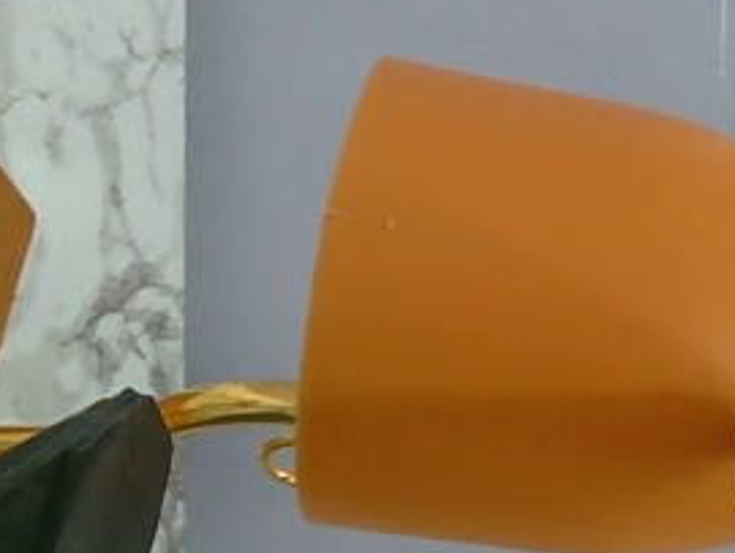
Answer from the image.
How far away from the viewer does pixel (586, 527) sit? I need it in cm. Answer in JSON.

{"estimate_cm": 15.2}

how far is pixel (494, 96) from pixel (679, 257) in real life
I need it in cm. Answer in JSON.

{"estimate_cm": 4.0}

What distance is pixel (121, 126) from the camera at? I need it in cm. Answer in JSON.

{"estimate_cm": 50.0}

Need depth of pixel (167, 508) from the camera. I need it in cm. Answer in JSON.

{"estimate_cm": 56.5}

